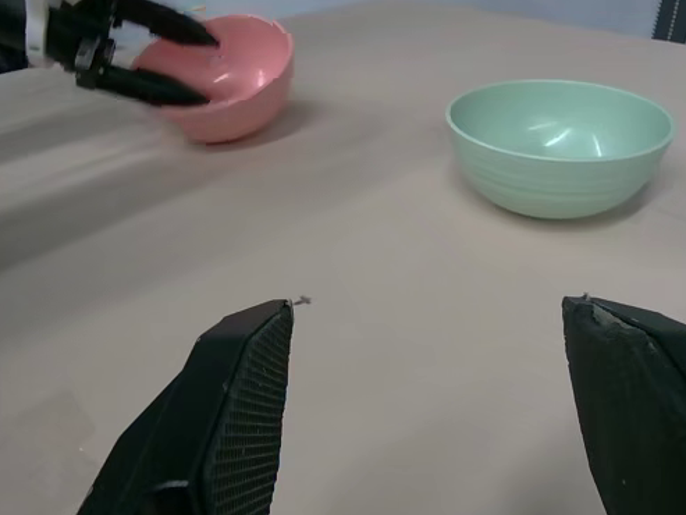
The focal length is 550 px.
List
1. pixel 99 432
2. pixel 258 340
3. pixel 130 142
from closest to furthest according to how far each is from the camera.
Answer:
pixel 258 340, pixel 99 432, pixel 130 142

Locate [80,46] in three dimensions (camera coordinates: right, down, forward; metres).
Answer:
(-0.167, -0.134, 0.353)

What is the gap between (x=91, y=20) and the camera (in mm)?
352

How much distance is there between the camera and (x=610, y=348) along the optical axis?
7.8cm

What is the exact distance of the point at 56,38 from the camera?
13.66 inches

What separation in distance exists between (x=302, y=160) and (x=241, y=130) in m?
0.056

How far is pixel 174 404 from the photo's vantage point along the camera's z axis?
0.220 ft

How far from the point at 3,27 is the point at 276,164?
0.187 m

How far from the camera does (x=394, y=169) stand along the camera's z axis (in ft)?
1.270

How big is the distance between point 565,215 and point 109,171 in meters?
0.319

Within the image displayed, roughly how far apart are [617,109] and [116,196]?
0.338 m

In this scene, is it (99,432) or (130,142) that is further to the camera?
(130,142)

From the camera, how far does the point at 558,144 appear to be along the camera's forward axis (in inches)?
14.37

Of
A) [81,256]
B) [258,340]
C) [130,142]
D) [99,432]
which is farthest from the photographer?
[130,142]

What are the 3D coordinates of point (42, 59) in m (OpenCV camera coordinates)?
(-0.192, -0.127, 0.355)

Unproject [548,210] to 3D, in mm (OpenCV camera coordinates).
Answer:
(113, -26, 296)

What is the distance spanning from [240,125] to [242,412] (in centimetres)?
37.3

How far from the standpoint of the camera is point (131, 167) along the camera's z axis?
0.414 meters

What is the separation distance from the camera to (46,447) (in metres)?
0.221

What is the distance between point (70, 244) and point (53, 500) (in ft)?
0.565

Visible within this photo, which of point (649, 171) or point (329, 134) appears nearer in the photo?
point (649, 171)

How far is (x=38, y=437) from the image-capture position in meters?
0.225
